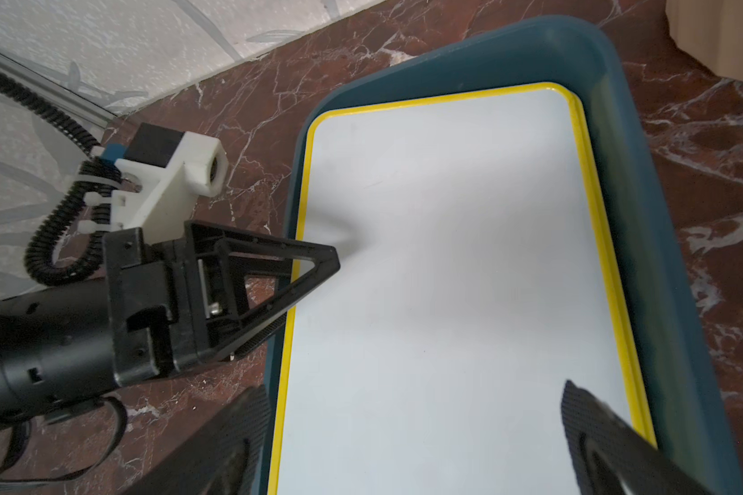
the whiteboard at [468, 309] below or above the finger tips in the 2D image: above
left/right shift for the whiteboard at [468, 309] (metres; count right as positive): 0.04
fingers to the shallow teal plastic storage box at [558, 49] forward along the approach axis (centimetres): 19
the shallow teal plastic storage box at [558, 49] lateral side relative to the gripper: right
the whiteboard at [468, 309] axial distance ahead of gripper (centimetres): 10
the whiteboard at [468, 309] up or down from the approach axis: down
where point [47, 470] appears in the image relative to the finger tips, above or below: below
